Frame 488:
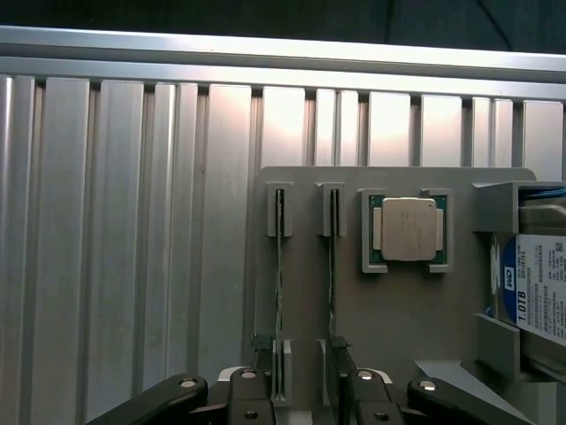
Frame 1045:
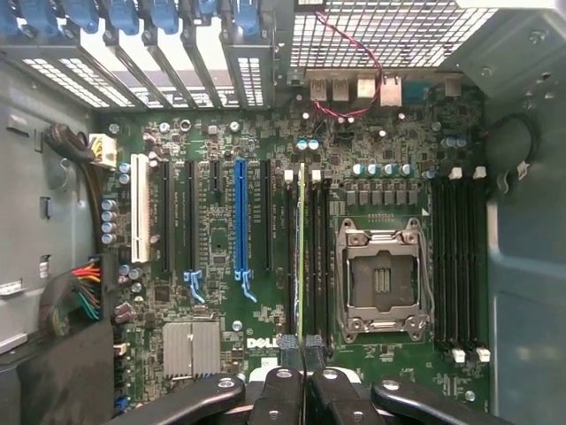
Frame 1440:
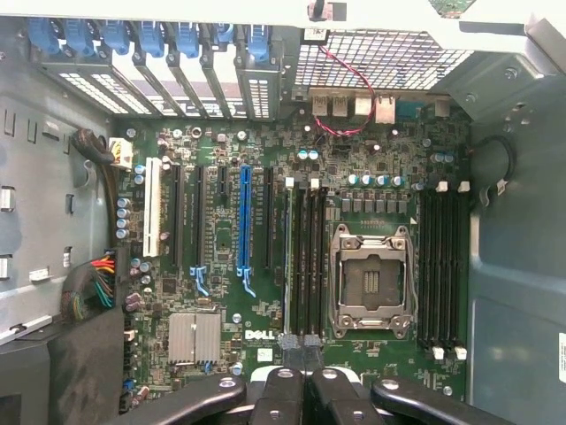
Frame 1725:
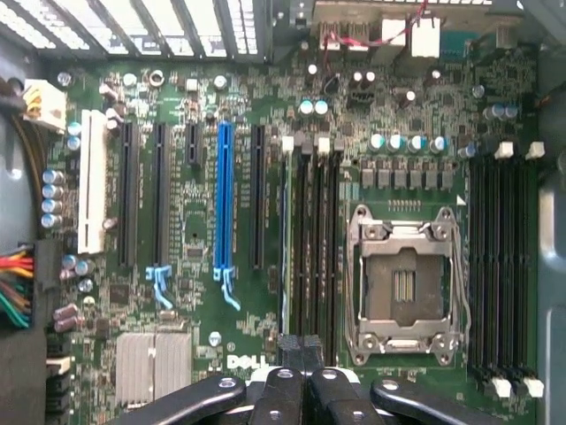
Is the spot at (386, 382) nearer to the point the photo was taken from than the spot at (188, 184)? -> Yes
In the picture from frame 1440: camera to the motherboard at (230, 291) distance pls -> ~31.9 cm
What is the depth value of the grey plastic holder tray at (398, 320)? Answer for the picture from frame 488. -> ~25.0 cm
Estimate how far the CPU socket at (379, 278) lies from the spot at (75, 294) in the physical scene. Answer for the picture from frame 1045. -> ~23.0 cm
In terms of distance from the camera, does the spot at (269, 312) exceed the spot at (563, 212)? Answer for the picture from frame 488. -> Yes
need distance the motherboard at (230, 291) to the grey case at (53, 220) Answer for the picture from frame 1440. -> ~15.2 cm
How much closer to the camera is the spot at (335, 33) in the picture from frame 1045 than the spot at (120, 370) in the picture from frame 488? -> 4.2 cm
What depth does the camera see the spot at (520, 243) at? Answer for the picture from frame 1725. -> ~23.1 cm
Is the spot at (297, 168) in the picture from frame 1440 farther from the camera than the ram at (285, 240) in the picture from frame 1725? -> Yes
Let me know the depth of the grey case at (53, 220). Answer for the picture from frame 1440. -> ~23.9 cm
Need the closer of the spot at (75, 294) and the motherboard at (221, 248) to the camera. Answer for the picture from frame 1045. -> The spot at (75, 294)
